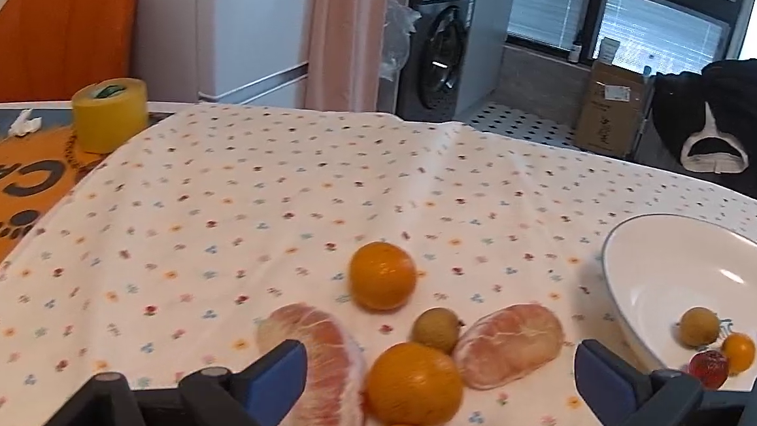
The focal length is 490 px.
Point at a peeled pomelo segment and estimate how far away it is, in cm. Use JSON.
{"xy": [508, 345], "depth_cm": 24.7}
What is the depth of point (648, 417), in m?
0.077
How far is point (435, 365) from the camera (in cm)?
20.6
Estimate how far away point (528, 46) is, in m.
2.679
